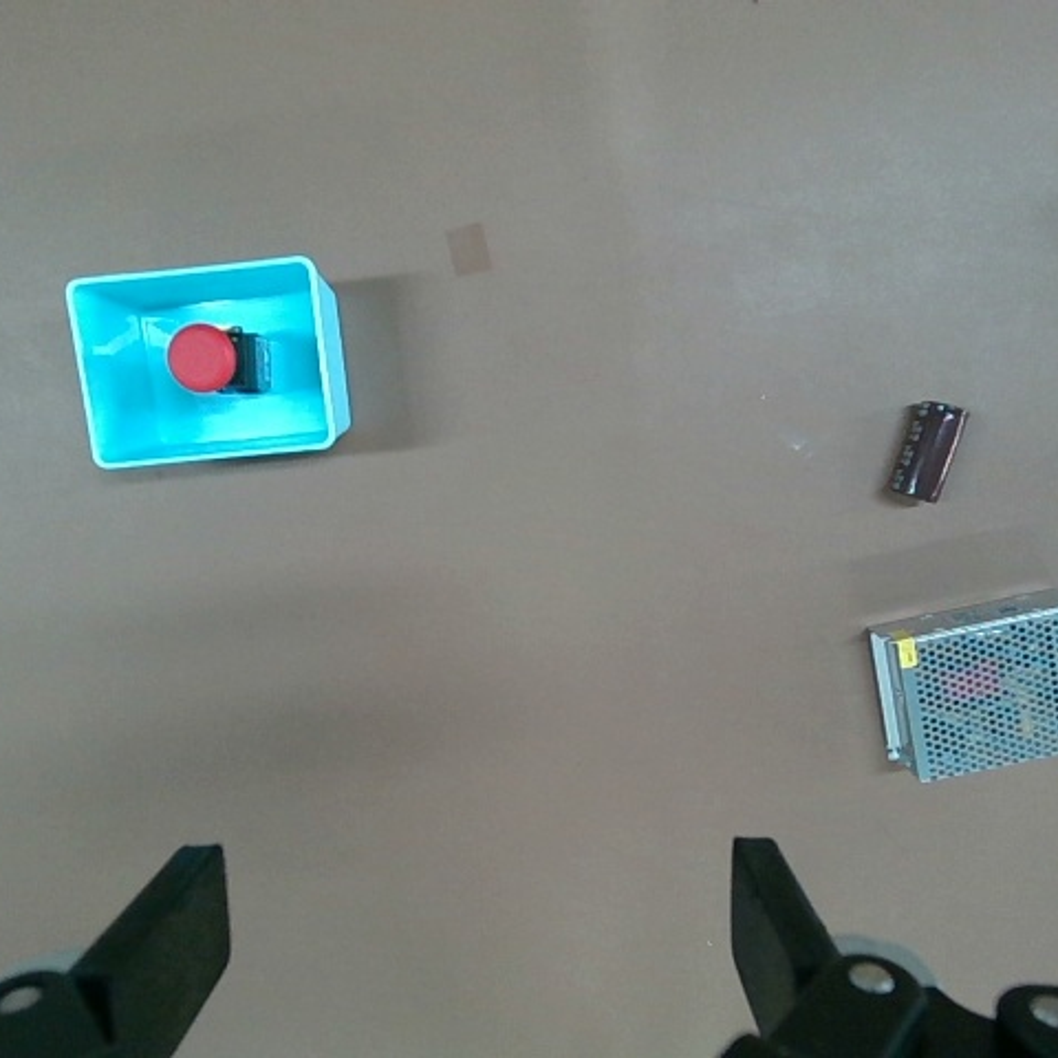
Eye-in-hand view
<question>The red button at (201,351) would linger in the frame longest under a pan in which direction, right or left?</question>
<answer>left</answer>
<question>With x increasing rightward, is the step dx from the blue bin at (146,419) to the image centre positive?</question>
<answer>yes</answer>
